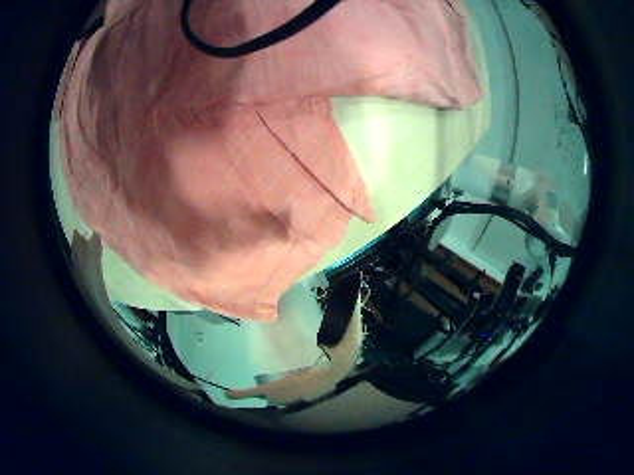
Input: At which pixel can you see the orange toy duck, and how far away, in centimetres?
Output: can't see any orange toy duck
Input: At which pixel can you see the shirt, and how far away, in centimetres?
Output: (218, 159), 6.5 cm
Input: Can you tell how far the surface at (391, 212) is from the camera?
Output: 13.7 cm
